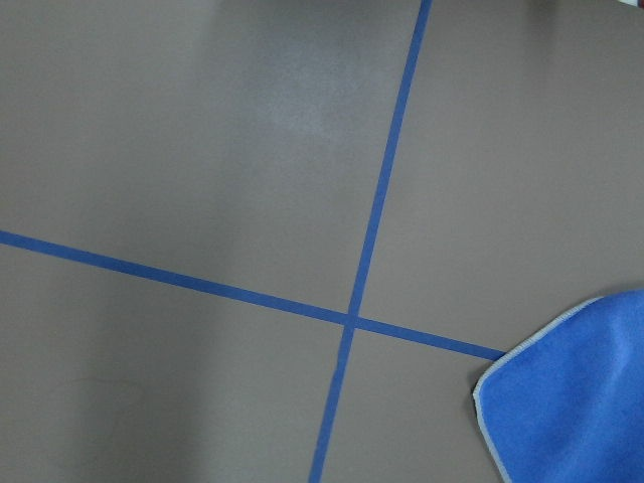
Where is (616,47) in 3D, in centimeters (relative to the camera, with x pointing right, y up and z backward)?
(31.1, 20.4, -49.2)

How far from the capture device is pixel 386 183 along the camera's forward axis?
1.421 ft

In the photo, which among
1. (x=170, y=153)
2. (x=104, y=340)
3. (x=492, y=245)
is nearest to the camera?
(x=104, y=340)

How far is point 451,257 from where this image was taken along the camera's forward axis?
1.419 feet

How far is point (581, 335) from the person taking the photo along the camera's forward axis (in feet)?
1.424

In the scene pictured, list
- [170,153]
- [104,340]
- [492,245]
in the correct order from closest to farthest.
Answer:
[104,340], [170,153], [492,245]

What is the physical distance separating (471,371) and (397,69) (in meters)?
0.292

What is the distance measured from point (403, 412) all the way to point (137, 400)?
0.733ft

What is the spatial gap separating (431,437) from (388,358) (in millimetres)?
77

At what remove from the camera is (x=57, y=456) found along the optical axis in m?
0.364

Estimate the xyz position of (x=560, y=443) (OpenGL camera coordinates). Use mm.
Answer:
(216, -185, -421)

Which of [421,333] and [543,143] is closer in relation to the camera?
[421,333]

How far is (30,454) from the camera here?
36.1 cm

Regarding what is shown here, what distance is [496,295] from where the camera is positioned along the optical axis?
17.10 inches

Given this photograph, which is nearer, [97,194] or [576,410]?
[97,194]

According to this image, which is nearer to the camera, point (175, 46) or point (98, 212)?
point (98, 212)

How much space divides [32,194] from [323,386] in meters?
0.293

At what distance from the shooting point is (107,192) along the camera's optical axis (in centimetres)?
39.6

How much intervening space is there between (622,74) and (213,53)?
0.420 m

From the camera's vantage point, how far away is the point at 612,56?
0.489 meters

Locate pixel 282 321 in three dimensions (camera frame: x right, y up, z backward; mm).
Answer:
(-35, -70, -402)

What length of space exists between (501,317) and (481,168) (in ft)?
0.468

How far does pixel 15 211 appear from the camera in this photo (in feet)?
1.258
